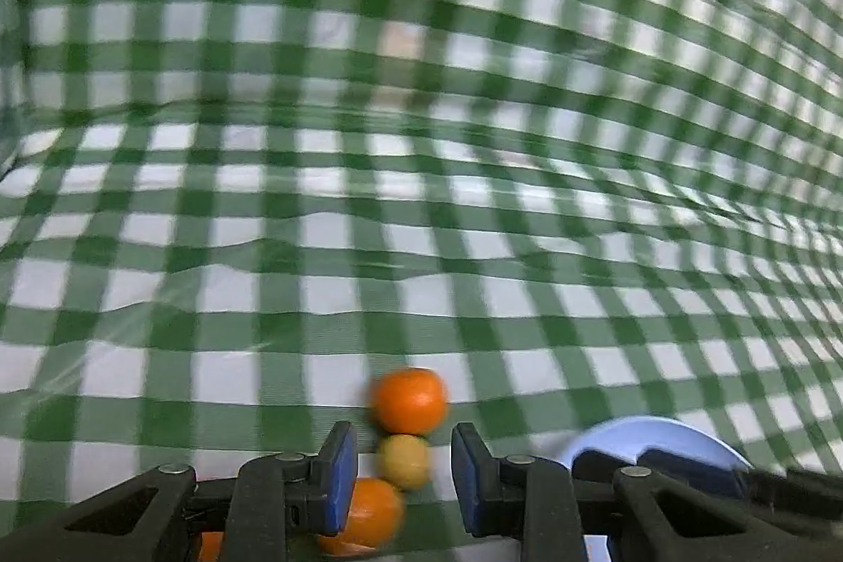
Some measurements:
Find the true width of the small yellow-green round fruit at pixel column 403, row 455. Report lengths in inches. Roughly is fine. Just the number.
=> 1
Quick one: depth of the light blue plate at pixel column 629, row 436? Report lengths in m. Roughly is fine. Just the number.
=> 0.28
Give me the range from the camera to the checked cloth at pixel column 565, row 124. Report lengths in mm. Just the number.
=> 506
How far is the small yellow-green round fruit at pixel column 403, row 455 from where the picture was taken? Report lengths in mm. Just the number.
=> 253
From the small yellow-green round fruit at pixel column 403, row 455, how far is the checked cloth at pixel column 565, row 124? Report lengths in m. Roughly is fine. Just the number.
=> 0.40
